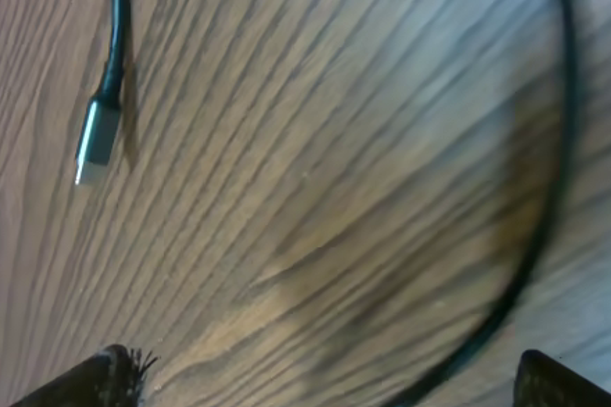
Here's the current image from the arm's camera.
Relative to the jaws and in their own frame, the silvery plug located at (97, 134) is 8.7 centimetres to the left, 2.7 centimetres up and 8.9 centimetres forward.
